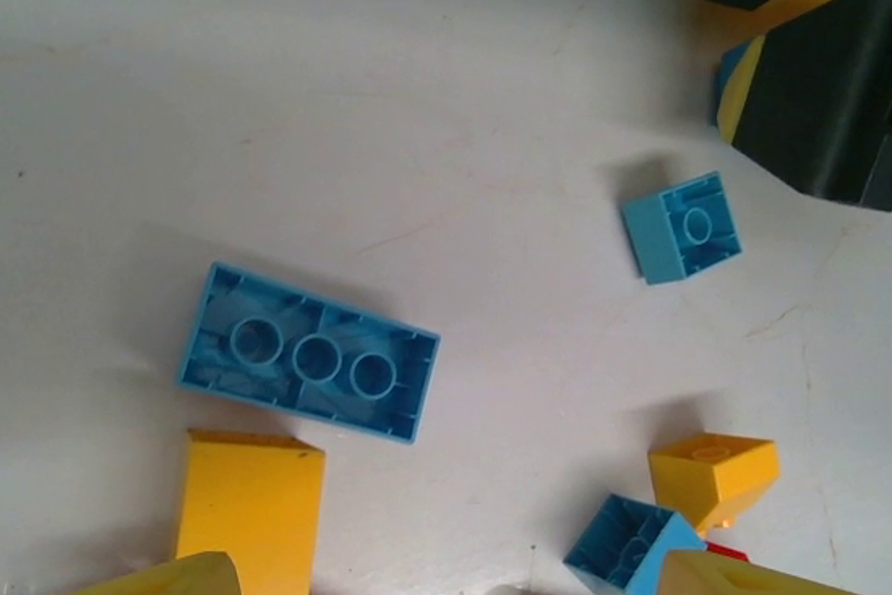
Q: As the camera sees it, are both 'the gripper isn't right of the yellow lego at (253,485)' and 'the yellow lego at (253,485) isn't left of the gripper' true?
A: No.
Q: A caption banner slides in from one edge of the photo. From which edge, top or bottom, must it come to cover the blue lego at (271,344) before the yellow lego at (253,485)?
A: Top.
